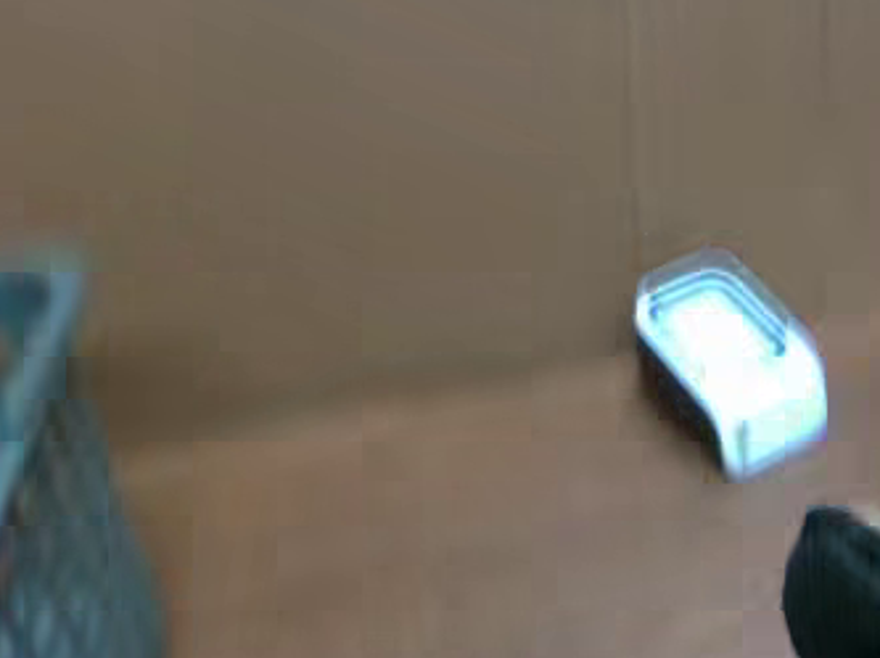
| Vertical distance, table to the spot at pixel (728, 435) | 1.8 inches |
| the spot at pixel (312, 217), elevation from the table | 7.6 inches |
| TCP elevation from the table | 16.0 inches |
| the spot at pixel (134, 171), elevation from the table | 10.4 inches |
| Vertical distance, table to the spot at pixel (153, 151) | 10.8 inches |
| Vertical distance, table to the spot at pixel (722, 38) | 10.5 inches |
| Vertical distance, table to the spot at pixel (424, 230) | 6.4 inches |
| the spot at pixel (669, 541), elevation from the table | 0.0 inches |
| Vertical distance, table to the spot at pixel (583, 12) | 12.1 inches |
